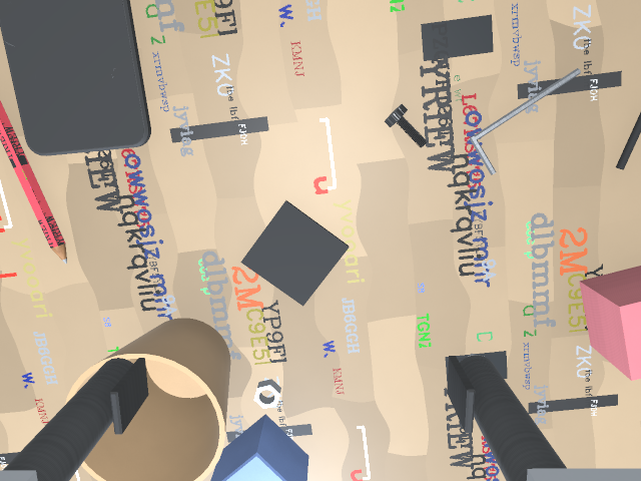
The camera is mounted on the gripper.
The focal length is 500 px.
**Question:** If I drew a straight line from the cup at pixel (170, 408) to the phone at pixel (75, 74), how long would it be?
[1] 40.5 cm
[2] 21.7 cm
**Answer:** [2] 21.7 cm

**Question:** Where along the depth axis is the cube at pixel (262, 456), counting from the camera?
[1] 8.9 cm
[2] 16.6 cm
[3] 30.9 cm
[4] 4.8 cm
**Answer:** [3] 30.9 cm

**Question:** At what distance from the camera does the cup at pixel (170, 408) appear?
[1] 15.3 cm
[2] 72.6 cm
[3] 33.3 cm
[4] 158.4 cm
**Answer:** [3] 33.3 cm

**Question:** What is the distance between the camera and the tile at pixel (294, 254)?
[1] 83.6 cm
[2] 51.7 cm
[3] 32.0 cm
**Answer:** [3] 32.0 cm

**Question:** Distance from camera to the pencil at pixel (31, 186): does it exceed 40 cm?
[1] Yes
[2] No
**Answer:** [2] No

